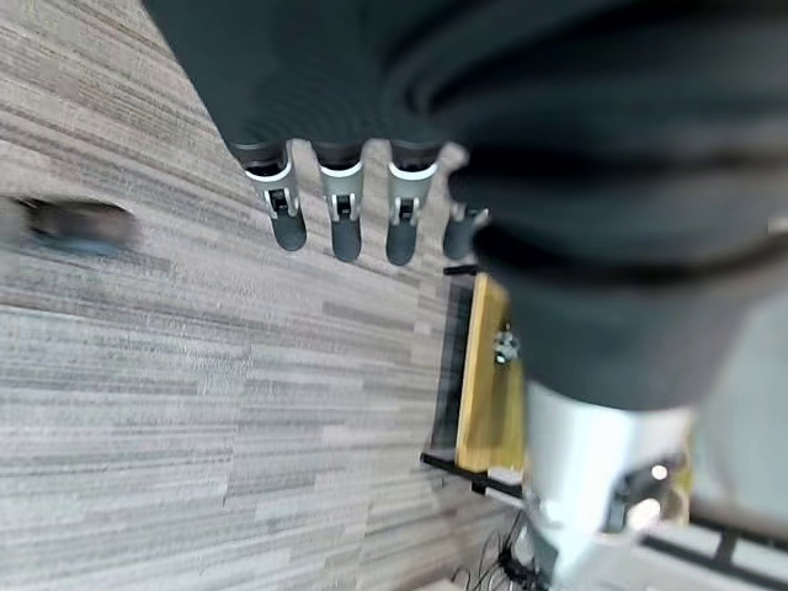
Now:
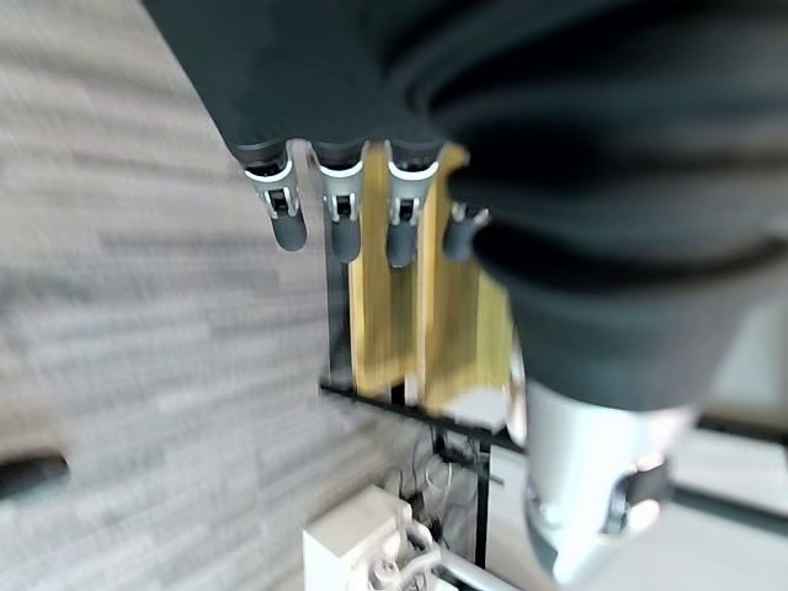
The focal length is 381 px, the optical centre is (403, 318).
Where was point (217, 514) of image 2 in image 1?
[332, 554]
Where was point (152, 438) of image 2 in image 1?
[311, 467]
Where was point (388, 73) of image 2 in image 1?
on the gripper
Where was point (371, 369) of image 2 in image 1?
[470, 450]
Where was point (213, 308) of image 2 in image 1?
[370, 373]
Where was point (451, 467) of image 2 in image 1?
[512, 586]
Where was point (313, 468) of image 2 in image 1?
[404, 538]
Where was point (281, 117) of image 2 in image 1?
on the gripper
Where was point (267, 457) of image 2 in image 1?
[375, 514]
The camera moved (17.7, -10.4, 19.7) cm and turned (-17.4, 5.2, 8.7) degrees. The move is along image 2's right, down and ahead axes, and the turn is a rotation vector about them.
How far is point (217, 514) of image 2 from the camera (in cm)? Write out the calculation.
In image 1: (332, 554)
Lens distortion: small
Corrected for the turn = (332, 554) rotated by (17.4, -5.2, -8.7) degrees = (331, 427)
Shift in x = 331 − 217 = 114 px
Pixels from centre = 331 − 403 = -72 px
Depth = (focal length × move right − pixels from centre × move ahead) ÷ shift = (381 × 17.7 − (-72) × 19.7) ÷ 114 = (6743.7 − (-1418.4)) ÷ 114 = 8162.1 ÷ 114 = 71.6 cm
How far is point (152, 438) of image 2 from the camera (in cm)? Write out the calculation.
In image 1: (311, 467)
Lens distortion: small
Corrected for the turn = (311, 467) rotated by (17.4, -5.2, -8.7) degrees = (296, 360)
Shift in x = 296 − 152 = 144 px
Pixels from centre = 296 − 403 = -107 px
Depth = (focal length × move right − pixels from centre × move ahead) ÷ shift = (381 × 17.7 − (-107) × 19.7) ÷ 144 = (6743.7 − (-2107.9)) ÷ 144 = 8851.6 ÷ 144 = 61.5 cm
